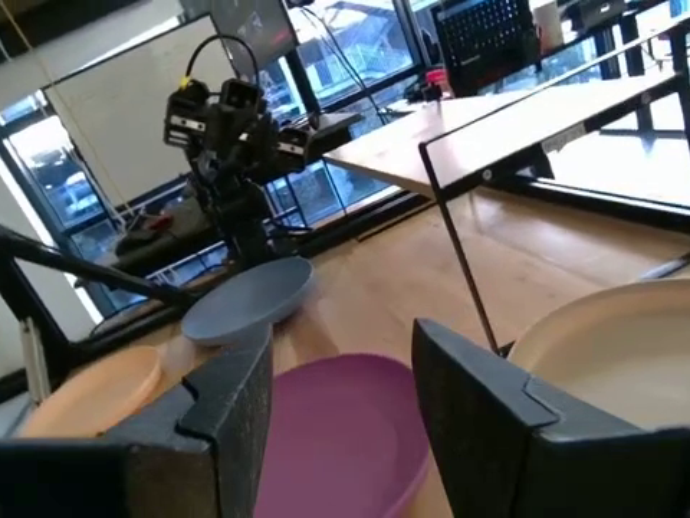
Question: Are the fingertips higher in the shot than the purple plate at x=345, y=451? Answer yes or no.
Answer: Yes.

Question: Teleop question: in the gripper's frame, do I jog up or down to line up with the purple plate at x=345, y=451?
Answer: Move down.

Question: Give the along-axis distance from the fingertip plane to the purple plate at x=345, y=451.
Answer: That'd be 7 in.

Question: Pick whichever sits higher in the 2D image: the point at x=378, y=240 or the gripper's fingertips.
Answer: The point at x=378, y=240 is higher in the 2D image.

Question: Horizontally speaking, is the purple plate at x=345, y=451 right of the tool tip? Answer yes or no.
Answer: Yes.

